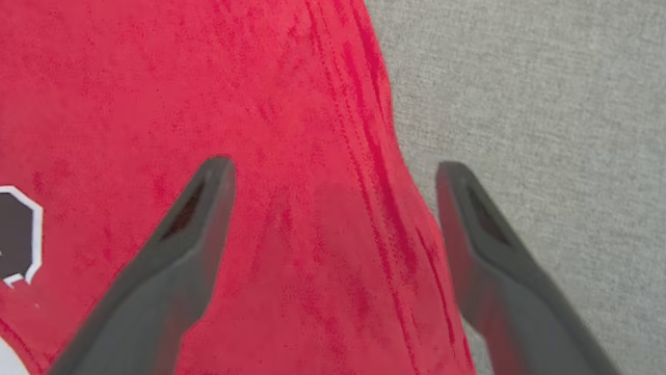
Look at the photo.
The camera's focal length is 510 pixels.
### I'd like the distance from the camera to the point at (441, 337).
A. 20.2 centimetres B. 13.5 centimetres
A.

### What's the camera depth reading for the point at (541, 19)?
A. 9.7 centimetres B. 41.4 centimetres C. 4.7 centimetres D. 20.0 centimetres
D.

### I want to know how far the point at (410, 30) is from the camera.
A. 12.3 centimetres B. 20.4 centimetres
B.

### How far does the point at (638, 317) sit from the point at (410, 30)?
A. 14.0 centimetres B. 3.3 centimetres C. 6.8 centimetres
A.

### From this vantage point, how far off is the point at (493, 318)?
A. 5.0 centimetres B. 3.1 centimetres C. 8.0 centimetres D. 1.9 centimetres
C.

### So how far is the point at (435, 303) from the point at (441, 337)?
1.3 centimetres

